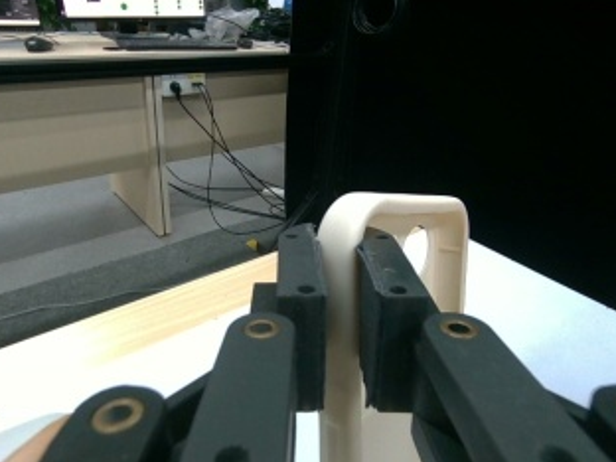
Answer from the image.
Which of these is closer to the viewer: the spot at (312, 241) or the spot at (36, 303)?
the spot at (312, 241)

distance camera the spot at (431, 433)
Measure in m.
0.07 m

Estimate how far from the lens the spot at (145, 48) is. Measure in m.
1.33 m

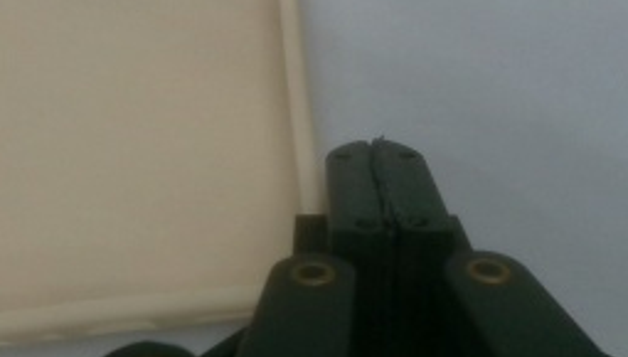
distance camera the spot at (607, 264)
Measure in m.
0.12 m

Estimate how far from the lens the spot at (607, 262) is. Measure in m.
0.12 m

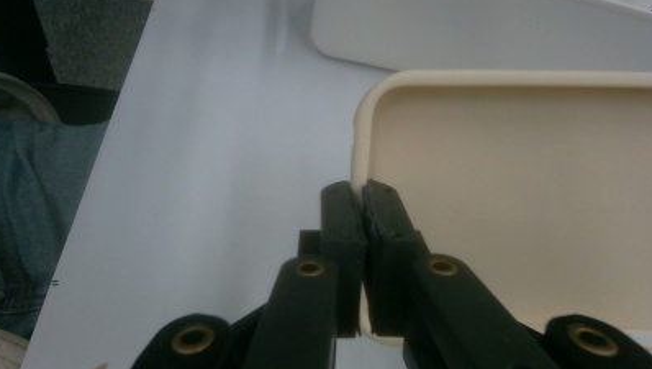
distance camera the case at (533, 204)
Measure in m.
0.10 m

Estimate how far from the lens the spot at (351, 43) is. Measure in m.
0.26 m

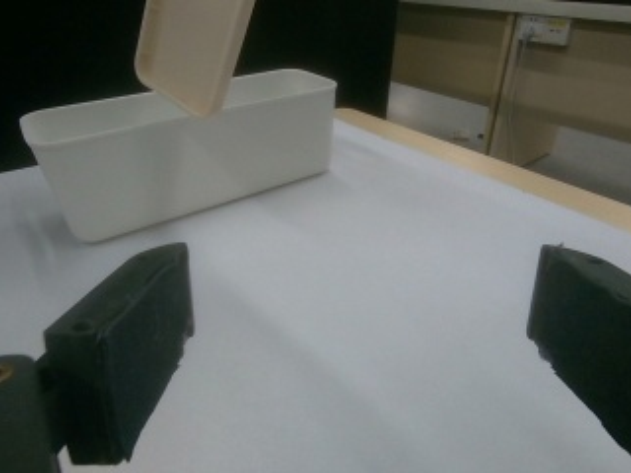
distance camera the spot at (535, 403)
Measure in m.
0.23 m

Estimate how far from the lens the case at (194, 50) is. Measure in m.
0.29 m

